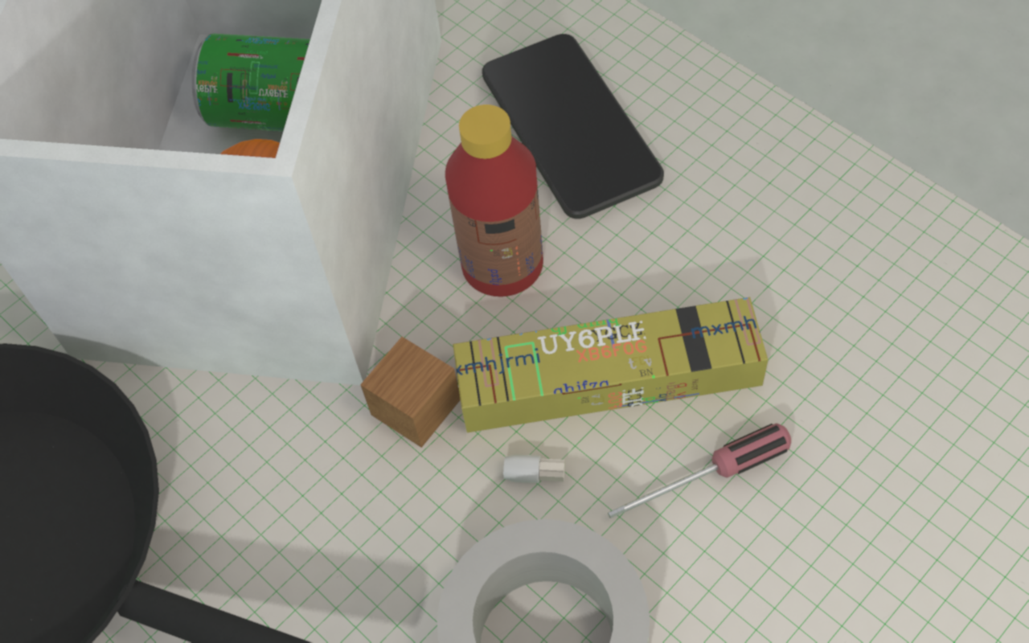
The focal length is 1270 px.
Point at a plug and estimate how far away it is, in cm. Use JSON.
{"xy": [533, 468], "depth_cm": 76.9}
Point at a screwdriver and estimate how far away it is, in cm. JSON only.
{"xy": [730, 460], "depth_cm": 75.9}
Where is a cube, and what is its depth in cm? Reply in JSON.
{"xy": [411, 391], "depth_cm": 77.1}
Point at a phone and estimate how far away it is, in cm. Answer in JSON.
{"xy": [572, 126], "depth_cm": 91.1}
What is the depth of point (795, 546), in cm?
74.8
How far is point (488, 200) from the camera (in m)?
0.76
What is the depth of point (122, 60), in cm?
86.1
